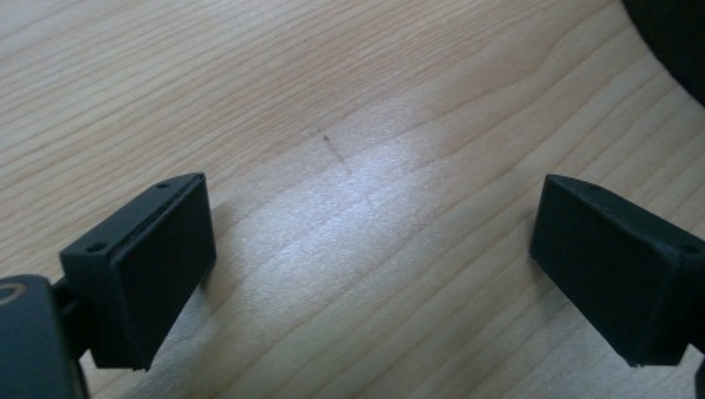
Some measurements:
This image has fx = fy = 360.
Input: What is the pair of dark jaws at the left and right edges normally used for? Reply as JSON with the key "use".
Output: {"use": "gripping objects"}
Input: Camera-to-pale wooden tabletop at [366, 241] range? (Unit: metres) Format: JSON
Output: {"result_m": 0.101}
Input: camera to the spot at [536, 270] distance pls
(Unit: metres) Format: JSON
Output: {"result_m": 0.101}
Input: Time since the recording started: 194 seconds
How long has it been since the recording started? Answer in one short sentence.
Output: It has been 194 seconds since the recording started.
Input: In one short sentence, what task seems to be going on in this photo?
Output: No clear task is under way, as the open gripper is just over an empty patch of surface.
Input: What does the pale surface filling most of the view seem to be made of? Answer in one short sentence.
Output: It seems to be made of wood or a wood-grain laminate.
